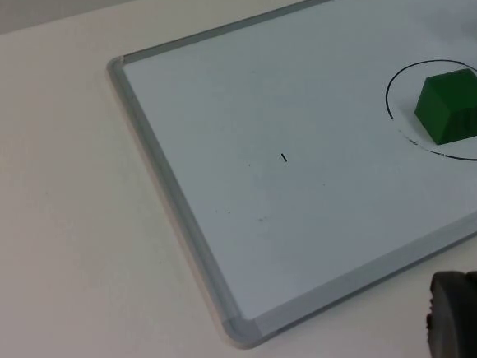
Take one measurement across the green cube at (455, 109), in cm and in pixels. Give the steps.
Actual span ≈ 6.7 cm
Opposite edges: (447, 73), (462, 138)
Apparent span = √((462 - 447)² + (138 - 73)²) = 67 px
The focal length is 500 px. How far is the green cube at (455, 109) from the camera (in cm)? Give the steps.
Depth = focal length × actual span / apparent span = 500 × 6.7 / 67 = 50.0 cm
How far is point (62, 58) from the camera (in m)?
0.63
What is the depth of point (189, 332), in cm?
39.5
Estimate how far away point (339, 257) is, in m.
0.43
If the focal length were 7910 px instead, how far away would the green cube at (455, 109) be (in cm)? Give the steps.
Depth = focal length × actual span / apparent span = 7910 × 6.7 / 67 = 791.0 cm
